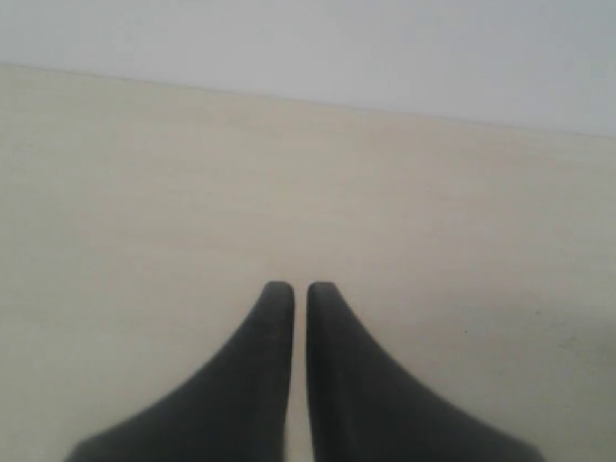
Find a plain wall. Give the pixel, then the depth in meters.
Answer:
(310,12), 0.631 meters

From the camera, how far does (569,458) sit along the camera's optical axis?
1.045 feet

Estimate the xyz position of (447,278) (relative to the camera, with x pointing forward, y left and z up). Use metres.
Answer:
(0.434, -0.111, -0.037)

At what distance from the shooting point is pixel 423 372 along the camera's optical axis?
356 mm

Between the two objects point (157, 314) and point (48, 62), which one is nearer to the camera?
point (157, 314)

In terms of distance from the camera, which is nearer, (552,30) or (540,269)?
(540,269)

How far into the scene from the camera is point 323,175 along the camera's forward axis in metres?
0.546

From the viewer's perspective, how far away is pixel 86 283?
0.391 meters

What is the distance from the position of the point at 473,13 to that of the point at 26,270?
533 millimetres

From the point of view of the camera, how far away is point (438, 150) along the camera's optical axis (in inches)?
24.28

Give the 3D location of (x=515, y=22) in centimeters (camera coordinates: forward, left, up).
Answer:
(62.0, -24.2, 24.3)

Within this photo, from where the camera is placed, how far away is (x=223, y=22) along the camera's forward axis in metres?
0.647

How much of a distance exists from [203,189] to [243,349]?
43.1 centimetres

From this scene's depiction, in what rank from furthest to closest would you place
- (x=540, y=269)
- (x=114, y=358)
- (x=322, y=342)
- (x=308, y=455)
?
(x=540, y=269) → (x=114, y=358) → (x=308, y=455) → (x=322, y=342)

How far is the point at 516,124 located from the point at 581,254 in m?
0.273

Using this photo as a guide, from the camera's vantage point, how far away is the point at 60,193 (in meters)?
0.477

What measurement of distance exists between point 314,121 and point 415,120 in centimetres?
13.4

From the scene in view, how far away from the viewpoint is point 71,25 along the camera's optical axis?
0.665 metres
